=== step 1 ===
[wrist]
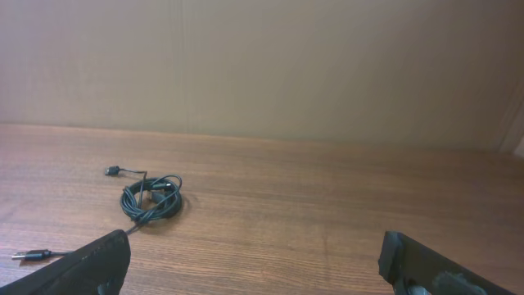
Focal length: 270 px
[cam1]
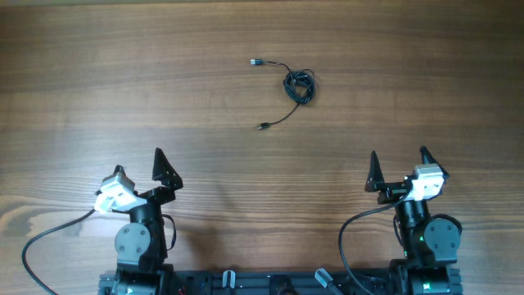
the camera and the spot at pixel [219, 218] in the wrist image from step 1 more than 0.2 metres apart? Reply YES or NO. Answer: YES
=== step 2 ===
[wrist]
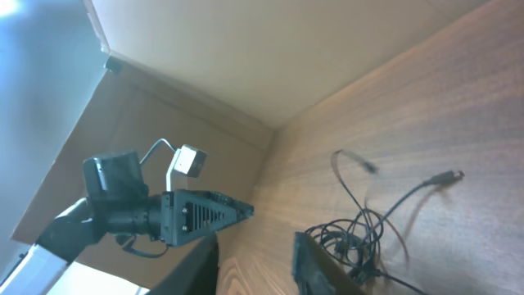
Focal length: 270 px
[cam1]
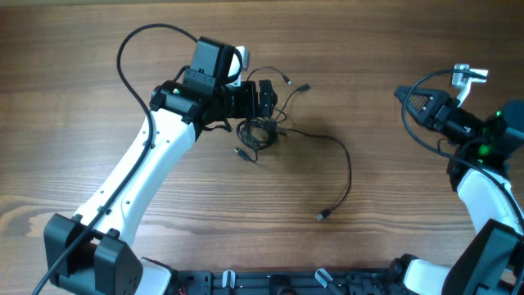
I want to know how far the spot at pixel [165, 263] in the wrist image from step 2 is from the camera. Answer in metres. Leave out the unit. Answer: 0.997
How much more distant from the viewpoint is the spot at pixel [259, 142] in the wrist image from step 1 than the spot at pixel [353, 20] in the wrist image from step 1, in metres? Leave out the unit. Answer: 0.092
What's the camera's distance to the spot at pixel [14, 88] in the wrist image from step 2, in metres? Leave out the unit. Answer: 1.405
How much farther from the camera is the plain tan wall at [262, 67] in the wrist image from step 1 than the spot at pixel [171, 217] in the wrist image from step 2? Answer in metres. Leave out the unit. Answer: 0.266
